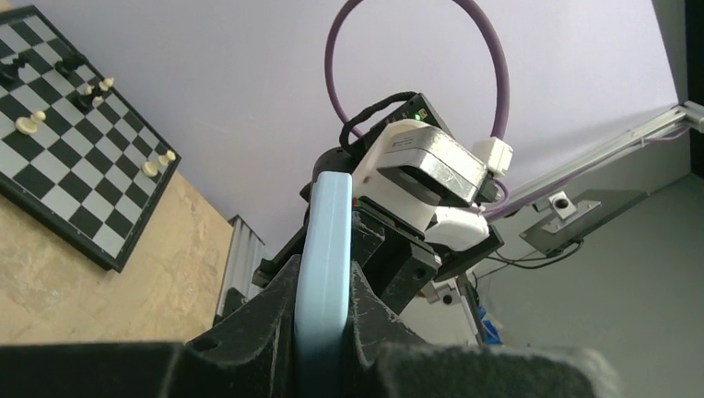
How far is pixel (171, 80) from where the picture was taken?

696 millimeters.

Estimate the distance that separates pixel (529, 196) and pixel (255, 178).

596 millimeters.

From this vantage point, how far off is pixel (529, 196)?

878 millimeters.

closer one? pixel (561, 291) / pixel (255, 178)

Pixel (255, 178).

